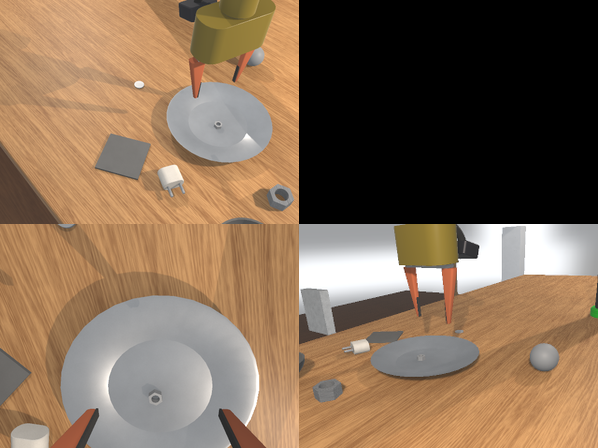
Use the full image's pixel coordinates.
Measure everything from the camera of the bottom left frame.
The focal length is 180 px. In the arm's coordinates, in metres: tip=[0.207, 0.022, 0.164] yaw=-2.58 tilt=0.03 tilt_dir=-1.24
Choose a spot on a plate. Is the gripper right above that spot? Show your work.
Plate: at (167, 363)
Where the gripper would land: (158, 368)
Error right in the picture ≈ 0.009 m
Error up in the picture ≈ 0.005 m
Picture right, in the arm's axes = (cos(yaw), sin(yaw)) = (cos(-2.58), sin(-2.58)) = (-0.846, -0.533)
Picture up, in the arm's axes = (-sin(yaw), cos(yaw)) = (0.533, -0.846)
Move = error right × picture right + error up × picture up = 0.009 × (-0.846, -0.533) + 0.005 × (0.533, -0.846) = (-0.005, -0.009) m
Goal = tip + move = (0.207, 0.022) + (-0.005, -0.009) = (0.202, 0.013) m
Length of the move = √((-0.005)² + (-0.009)²) = 0.010 m
Lined up (within 0.02 m)? 0.010 < 0.02, so yes
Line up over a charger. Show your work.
Charger: at (29, 443)
Where the gripper would land: (158, 368)
Error right in the picture ≈ -0.127 m
Error up in the picture ≈ -0.072 m
Picture right, in the arm's axes = (cos(yaw), sin(yaw)) = (cos(-2.58), sin(-2.58)) = (-0.846, -0.533)
Picture up, in the arm's axes = (-sin(yaw), cos(yaw)) = (0.533, -0.846)
Move = error right × picture right + error up × picture up = -0.127 × (-0.846, -0.533) + (-0.072) × (0.533, -0.846) = (0.069, 0.129) m
Goal = tip + move = (0.207, 0.022) + (0.069, 0.129) = (0.276, 0.151) m
Length of the move = √(0.069² + 0.129²) = 0.146 m
Already lined up (within 0.02 m)? 0.146 ≥ 0.02, so no
